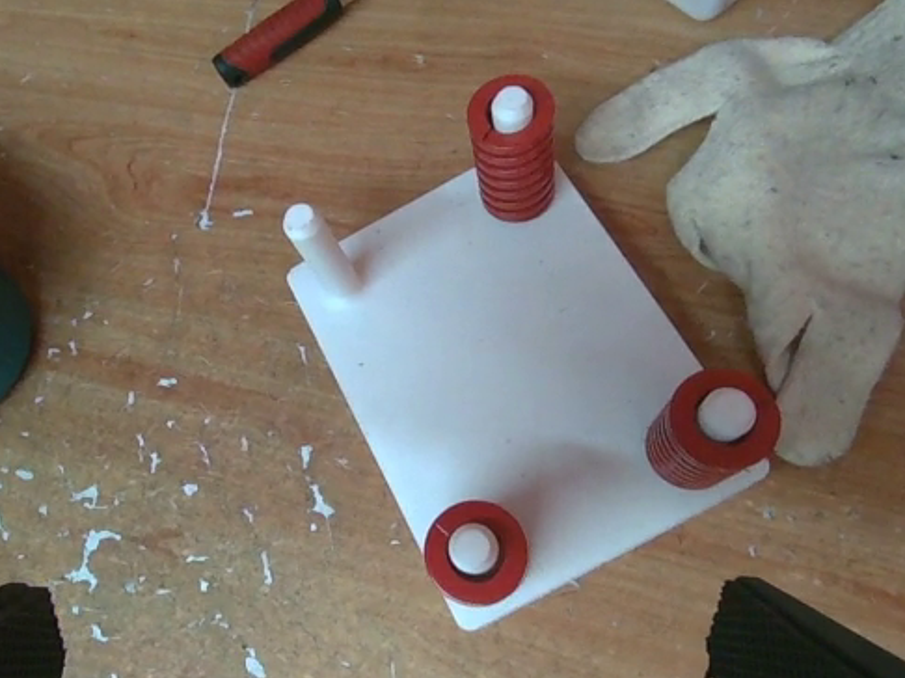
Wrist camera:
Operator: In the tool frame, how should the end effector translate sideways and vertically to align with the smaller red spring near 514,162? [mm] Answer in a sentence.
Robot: To line the gripper up with the smaller red spring near 514,162 in its own frame, it should move 43 millimeters right and 22 millimeters up.
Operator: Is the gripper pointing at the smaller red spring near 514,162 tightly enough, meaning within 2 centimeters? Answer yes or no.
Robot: no
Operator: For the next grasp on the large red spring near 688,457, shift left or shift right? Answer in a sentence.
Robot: Compared with the jaws, the large red spring near 688,457 is off to the right.
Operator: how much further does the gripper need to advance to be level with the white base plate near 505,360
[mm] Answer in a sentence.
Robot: The remaining forward travel before the fingers are even with the white base plate near 505,360 is 175 millimeters.
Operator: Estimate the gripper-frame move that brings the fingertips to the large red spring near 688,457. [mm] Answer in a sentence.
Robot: In the end effector's own frame, reaching the large red spring near 688,457 takes a move of 85 millimeters right, 43 millimeters down and 102 millimeters forward.
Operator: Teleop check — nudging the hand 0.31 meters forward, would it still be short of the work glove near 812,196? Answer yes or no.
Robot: no
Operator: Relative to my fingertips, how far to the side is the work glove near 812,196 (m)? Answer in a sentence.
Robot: With respect to the gripper tips, the lateral displacement of the work glove near 812,196 is 0.151 meters right.
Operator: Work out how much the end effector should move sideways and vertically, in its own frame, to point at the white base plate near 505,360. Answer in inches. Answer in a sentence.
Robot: The in-plane displacement from the gripper axis to the white base plate near 505,360 amounts to 1.7 inches right and 1.9 inches down.
